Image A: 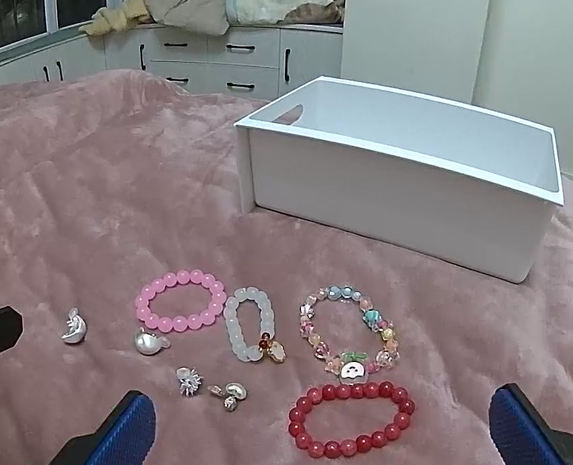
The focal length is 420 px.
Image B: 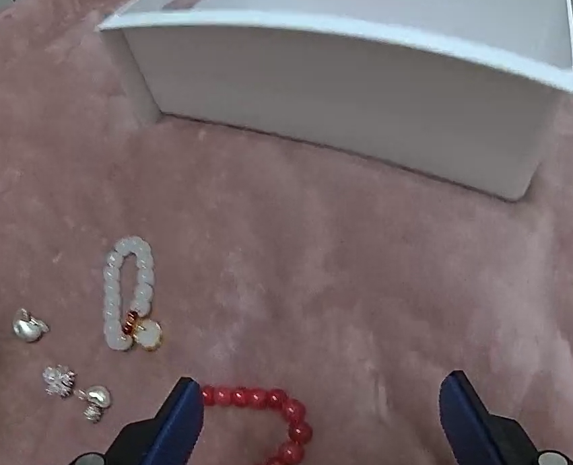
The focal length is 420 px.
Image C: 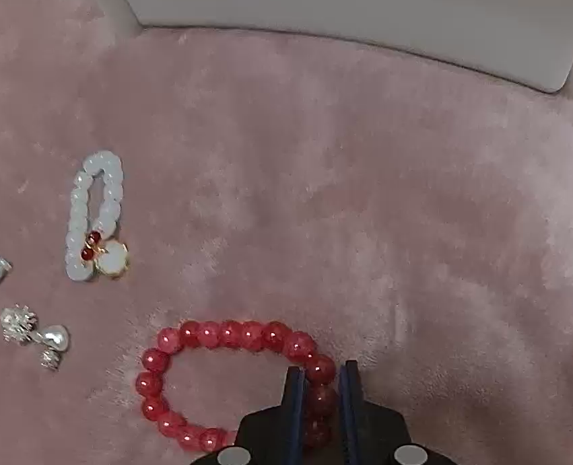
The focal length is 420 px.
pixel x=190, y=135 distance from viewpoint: 19.3 centimetres
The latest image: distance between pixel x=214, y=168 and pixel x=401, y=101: 8.8 centimetres
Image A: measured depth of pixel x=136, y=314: 31.4 centimetres
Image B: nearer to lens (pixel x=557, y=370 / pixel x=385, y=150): Pixel x=557, y=370
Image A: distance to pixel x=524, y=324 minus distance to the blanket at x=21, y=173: -19.0 centimetres
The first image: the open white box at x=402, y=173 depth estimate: 32.6 centimetres
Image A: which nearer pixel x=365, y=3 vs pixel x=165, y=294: Pixel x=165, y=294
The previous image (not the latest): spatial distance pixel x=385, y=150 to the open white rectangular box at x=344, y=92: 4.6 centimetres
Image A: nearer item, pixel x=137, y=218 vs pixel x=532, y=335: Pixel x=532, y=335
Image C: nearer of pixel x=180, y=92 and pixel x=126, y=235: Pixel x=126, y=235
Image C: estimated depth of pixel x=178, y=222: 17.3 centimetres
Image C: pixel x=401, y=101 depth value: 17.4 centimetres
